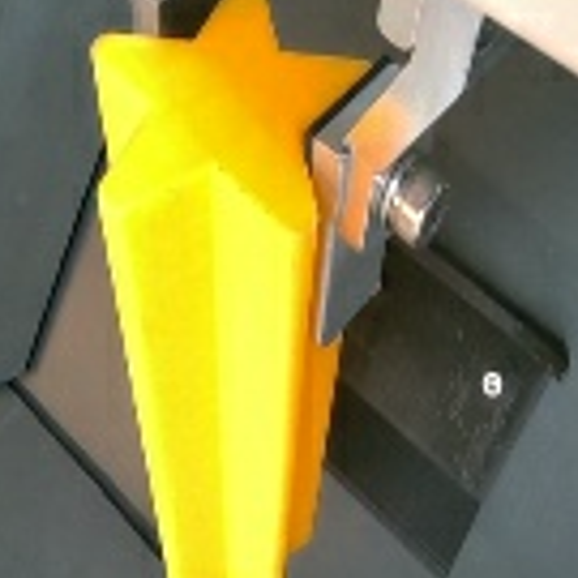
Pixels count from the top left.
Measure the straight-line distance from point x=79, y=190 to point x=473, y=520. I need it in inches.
Roughly 11.6 inches
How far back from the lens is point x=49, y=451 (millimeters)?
Roughly 462 millimeters
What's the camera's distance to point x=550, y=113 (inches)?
Roughly 14.0 inches
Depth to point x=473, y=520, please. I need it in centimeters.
Roughly 36.0 centimeters
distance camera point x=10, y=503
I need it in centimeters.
Roughly 44.2 centimeters
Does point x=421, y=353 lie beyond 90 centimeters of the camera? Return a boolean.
False
